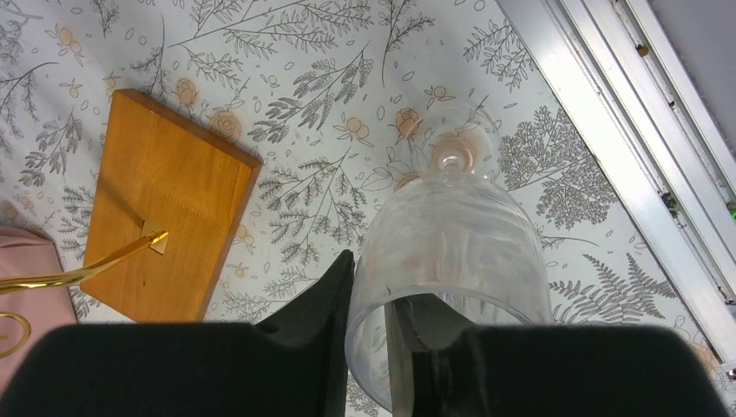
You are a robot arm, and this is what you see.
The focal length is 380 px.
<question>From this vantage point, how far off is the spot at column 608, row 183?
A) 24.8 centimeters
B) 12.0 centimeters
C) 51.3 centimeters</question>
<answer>A</answer>
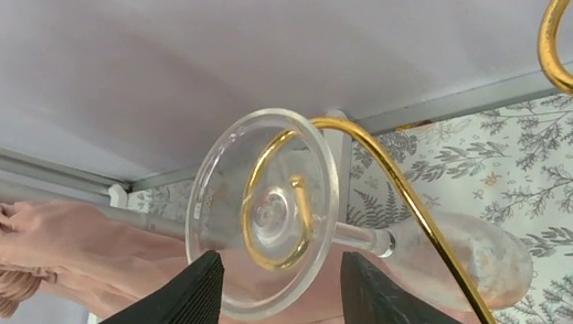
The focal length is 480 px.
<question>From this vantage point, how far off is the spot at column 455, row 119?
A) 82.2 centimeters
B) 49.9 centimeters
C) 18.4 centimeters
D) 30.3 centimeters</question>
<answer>B</answer>
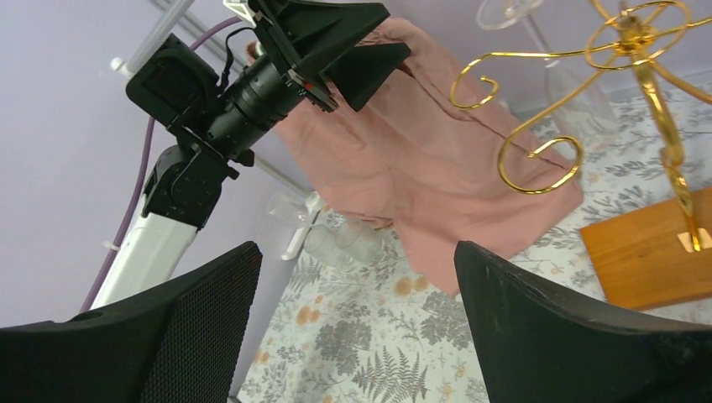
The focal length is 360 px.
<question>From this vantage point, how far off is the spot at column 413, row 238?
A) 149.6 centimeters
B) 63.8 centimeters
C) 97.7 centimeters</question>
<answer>B</answer>
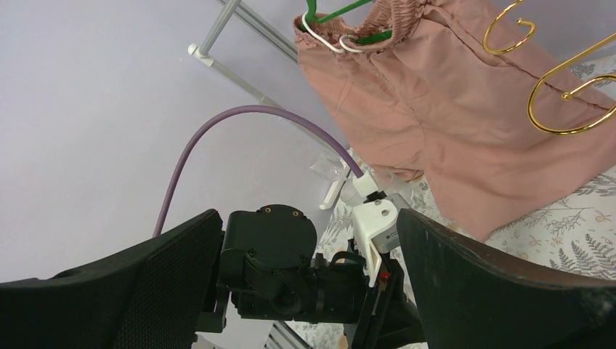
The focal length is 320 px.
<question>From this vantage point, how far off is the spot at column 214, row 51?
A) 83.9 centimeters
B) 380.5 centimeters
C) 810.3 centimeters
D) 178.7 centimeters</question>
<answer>A</answer>
